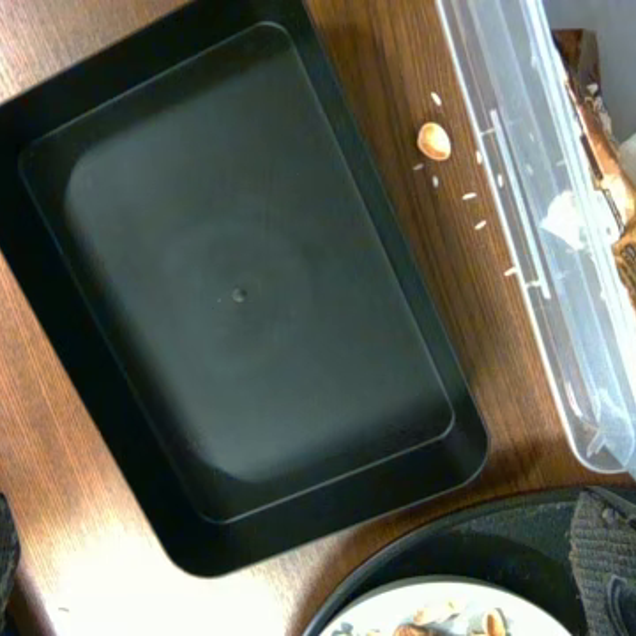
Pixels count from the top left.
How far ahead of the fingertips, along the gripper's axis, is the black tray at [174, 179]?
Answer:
~24.5 centimeters.
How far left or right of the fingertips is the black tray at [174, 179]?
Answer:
6.8 centimeters to the left.
